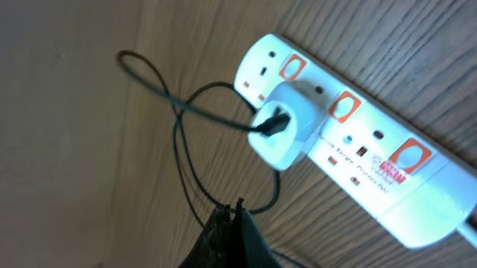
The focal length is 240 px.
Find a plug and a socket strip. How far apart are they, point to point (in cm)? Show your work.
Plug: at (288, 117), depth ~ 18.0 cm
Socket strip: at (408, 181), depth ~ 16.7 cm
Gap in the image plane ~ 9.2 cm
Depth gap = 18.0 - 16.7 = 1.3 cm
Total distance = sqrt(gap in the image plane**2 + depth gap**2) = sqrt(9.2**2 + 1.3**2) = 9.3 cm
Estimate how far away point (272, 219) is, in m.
0.298
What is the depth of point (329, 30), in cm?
20.8
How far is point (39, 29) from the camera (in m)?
0.341
